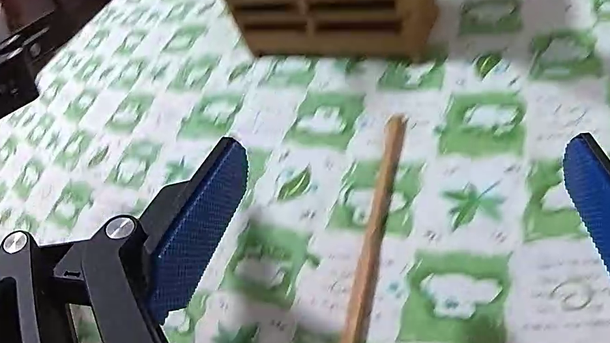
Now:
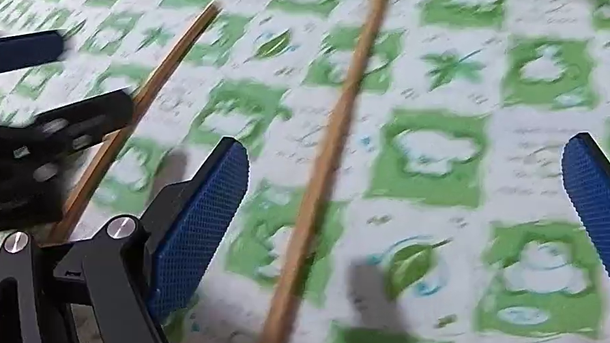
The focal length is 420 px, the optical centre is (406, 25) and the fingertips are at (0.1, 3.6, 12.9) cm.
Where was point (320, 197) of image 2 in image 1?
[355, 341]
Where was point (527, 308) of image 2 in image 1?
out of view
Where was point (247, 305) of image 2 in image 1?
out of view
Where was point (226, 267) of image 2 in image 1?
out of view
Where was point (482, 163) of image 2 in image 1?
[506, 302]
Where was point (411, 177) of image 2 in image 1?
[438, 321]
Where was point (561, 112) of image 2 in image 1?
[582, 242]
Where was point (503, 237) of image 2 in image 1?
out of view
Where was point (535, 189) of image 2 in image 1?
[558, 323]
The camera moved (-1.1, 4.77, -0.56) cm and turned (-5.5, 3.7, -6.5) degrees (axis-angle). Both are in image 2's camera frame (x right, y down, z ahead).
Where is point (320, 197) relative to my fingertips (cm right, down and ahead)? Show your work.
Same point in image 1: (355, 341)
Lens distortion: too large to triangulate
Estimated depth: about 15.3 cm
Right of the camera: about -3.4 cm
Down from the camera: about 6.7 cm
Offset = (right, down, depth) - fingertips = (-3.4, 6.7, 15.3) - (0.1, 3.6, 12.9) = (-3.5, 3.1, 2.4) cm
Is that point where the fingertips would close? no
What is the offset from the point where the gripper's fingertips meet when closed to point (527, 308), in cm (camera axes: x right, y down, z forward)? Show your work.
Same point in image 1: out of view, so can't triangulate
Estimated depth: about 11.2 cm
Right of the camera: about 4.0 cm
Down from the camera: about 9.4 cm
Offset = (right, down, depth) - fingertips = (4.0, 9.4, 11.2) - (0.1, 3.6, 12.9) = (3.9, 5.8, -1.7) cm
Is that point where the fingertips would close? no
